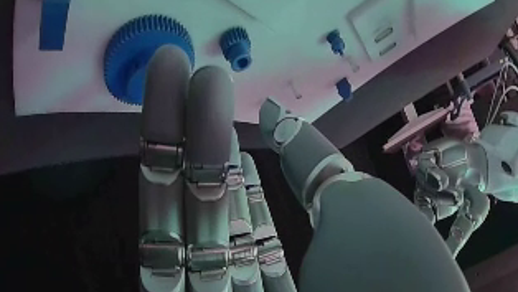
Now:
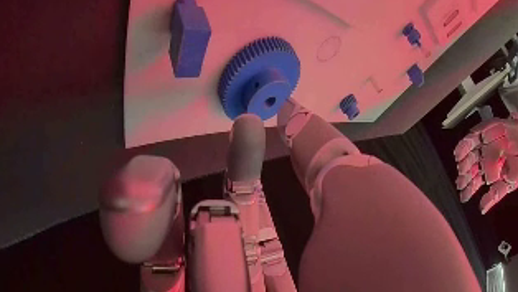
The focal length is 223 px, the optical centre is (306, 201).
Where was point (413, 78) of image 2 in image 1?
[342, 93]
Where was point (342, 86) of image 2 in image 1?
[255, 85]
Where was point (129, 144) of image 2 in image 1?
[19, 112]
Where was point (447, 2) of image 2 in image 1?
[379, 15]
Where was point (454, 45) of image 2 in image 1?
[391, 67]
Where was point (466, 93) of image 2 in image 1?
[408, 121]
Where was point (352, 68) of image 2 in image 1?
[264, 67]
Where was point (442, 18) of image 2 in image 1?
[373, 33]
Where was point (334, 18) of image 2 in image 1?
[234, 6]
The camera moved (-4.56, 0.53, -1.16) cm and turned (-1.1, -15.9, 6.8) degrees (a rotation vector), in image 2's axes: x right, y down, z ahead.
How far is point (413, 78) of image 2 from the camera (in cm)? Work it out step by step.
In image 1: (342, 93)
Lens distortion: too large to triangulate
Depth: about 29.0 cm
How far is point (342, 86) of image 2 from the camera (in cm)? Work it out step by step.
In image 1: (255, 85)
Lens distortion: too large to triangulate
Depth: about 24.2 cm
